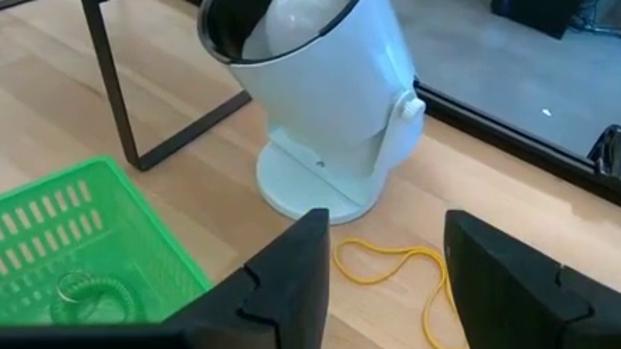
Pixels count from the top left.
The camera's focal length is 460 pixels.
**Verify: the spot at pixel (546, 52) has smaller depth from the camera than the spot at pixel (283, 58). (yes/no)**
no

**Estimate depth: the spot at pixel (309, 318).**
around 7.7 centimeters

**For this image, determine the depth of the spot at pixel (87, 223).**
around 31.7 centimeters

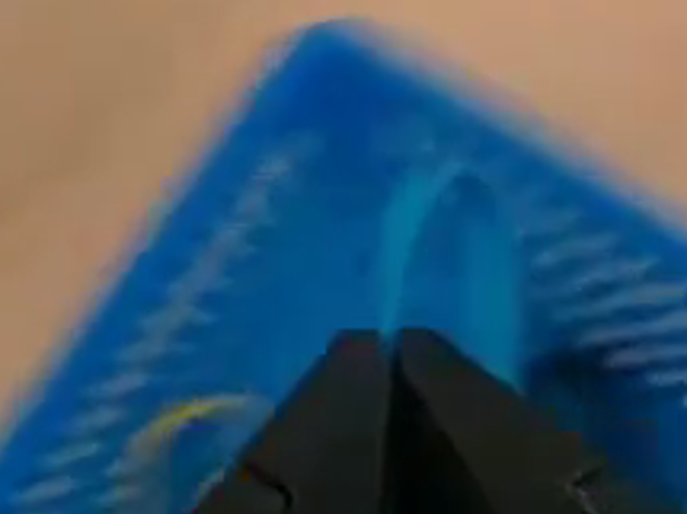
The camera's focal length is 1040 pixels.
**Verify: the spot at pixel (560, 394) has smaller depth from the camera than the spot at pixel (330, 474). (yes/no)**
no

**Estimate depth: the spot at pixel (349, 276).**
around 21.1 centimeters

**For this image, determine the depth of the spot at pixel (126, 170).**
around 22.2 centimeters

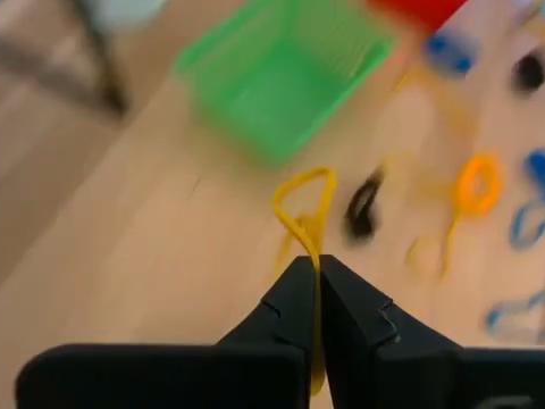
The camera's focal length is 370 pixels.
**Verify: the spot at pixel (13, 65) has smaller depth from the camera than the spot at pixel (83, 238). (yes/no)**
no

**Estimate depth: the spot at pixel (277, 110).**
around 33.0 centimeters

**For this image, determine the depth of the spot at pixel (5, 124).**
around 28.7 centimeters

